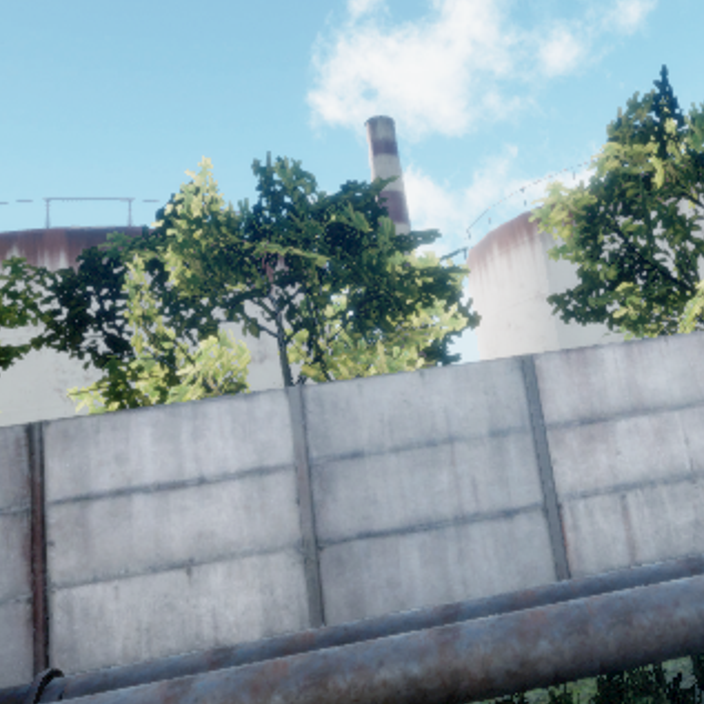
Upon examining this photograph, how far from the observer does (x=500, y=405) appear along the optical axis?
28.9 feet

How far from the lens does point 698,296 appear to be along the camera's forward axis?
11338mm

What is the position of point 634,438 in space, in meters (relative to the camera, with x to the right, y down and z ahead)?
(3.61, 1.11, 8.63)

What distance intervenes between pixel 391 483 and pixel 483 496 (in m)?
1.12

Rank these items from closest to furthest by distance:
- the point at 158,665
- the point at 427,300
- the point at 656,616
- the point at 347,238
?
1. the point at 656,616
2. the point at 158,665
3. the point at 347,238
4. the point at 427,300

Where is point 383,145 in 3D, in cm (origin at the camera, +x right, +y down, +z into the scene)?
(359, -2139, 7283)

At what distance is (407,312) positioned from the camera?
1351 cm

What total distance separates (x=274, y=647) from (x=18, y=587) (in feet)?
12.0

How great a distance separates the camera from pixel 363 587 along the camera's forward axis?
8.61m

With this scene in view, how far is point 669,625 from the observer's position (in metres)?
5.45

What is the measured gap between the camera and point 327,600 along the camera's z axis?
28.2ft

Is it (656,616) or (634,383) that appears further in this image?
(634,383)

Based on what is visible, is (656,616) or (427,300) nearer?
(656,616)

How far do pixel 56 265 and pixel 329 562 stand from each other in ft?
241

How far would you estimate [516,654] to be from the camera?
5509 millimetres

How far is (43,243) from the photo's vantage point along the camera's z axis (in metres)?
76.1

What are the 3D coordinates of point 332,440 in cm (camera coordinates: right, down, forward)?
(-16, 105, 890)

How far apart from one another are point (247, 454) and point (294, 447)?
0.54m

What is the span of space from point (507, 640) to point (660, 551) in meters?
3.84

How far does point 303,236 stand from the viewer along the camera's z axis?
1255cm

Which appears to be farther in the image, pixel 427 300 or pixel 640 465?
pixel 427 300

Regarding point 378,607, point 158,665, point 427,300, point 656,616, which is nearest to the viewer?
point 656,616

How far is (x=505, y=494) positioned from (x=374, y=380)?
213 centimetres
